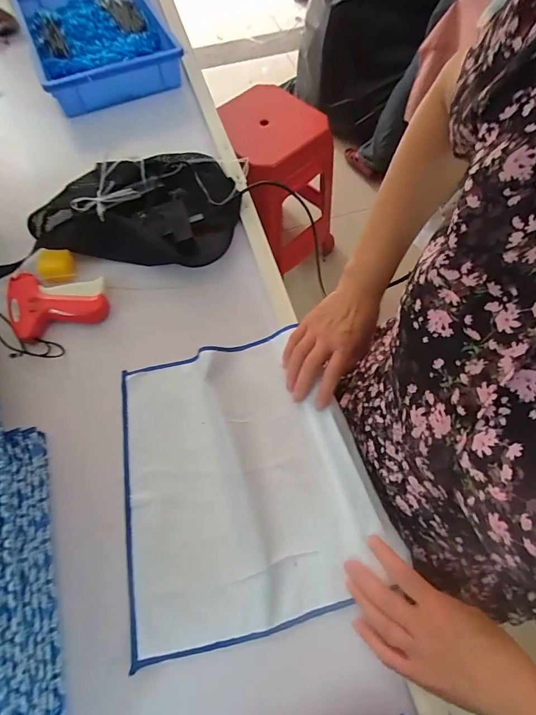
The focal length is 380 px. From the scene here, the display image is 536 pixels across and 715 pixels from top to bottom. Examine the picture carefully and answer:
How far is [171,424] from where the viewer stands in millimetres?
439

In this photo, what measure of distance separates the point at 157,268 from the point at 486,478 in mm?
458

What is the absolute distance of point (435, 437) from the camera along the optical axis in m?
0.240

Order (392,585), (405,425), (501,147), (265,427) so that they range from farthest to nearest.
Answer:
(265,427) > (392,585) > (405,425) > (501,147)

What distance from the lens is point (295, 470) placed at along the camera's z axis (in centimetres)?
41.4

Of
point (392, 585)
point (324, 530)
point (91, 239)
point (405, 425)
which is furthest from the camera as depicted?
point (91, 239)

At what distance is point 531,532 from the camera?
18.9cm

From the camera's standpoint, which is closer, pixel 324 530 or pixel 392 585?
pixel 392 585

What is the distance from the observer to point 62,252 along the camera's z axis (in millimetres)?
511

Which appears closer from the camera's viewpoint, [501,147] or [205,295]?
[501,147]

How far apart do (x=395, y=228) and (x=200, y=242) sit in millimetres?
260

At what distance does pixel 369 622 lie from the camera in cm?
34.9

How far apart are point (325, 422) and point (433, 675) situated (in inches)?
9.17

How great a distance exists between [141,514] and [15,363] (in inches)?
9.86

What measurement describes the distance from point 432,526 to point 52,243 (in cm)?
56.4

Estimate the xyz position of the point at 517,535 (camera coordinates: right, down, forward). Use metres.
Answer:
(0.129, 0.092, 0.197)

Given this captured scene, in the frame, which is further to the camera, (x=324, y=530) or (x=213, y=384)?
(x=213, y=384)

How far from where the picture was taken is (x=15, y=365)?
470 millimetres

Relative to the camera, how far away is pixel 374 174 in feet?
4.794

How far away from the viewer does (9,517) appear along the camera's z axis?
362mm

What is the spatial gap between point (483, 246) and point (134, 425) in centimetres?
38.7

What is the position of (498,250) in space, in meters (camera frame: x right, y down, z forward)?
(0.126, -0.058, 0.207)

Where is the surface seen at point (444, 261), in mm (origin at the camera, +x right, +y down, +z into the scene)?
(107, -58, 230)
